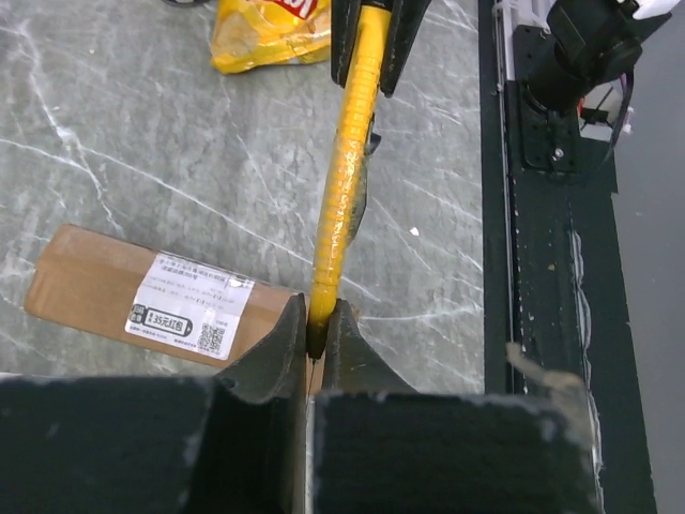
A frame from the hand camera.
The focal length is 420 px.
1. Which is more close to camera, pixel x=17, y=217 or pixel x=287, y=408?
pixel x=287, y=408
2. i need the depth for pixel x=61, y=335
359 millimeters
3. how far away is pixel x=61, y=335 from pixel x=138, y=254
126 millimeters
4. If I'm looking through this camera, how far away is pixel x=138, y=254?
309 millimeters
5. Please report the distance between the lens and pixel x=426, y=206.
437 millimeters
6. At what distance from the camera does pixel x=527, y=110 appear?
476 millimeters
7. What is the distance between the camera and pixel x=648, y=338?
418 millimeters
